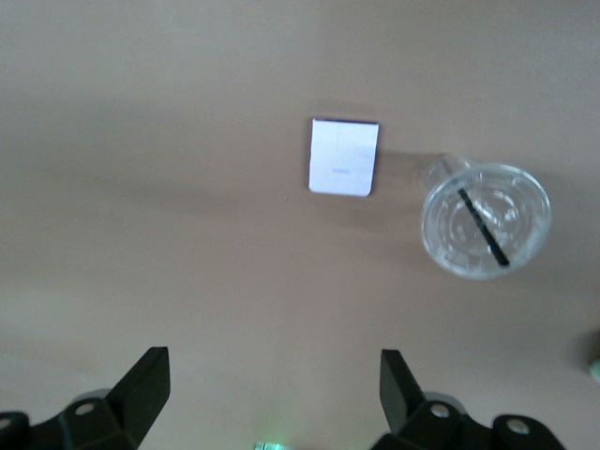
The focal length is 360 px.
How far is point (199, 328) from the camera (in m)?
0.574
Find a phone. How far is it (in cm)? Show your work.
Position in the image: (344, 157)
Edge pixels: (340, 194), (346, 120)
Apparent size = sqrt((346 - 340)^2 + (194 - 120)^2) = 74 px
Real size: about 8.8 cm
Depth = focal length * real size / apparent size = 360 * 8.8 / 74 = 42.8 cm
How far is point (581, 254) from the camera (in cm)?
43.4
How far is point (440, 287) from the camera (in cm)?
48.1
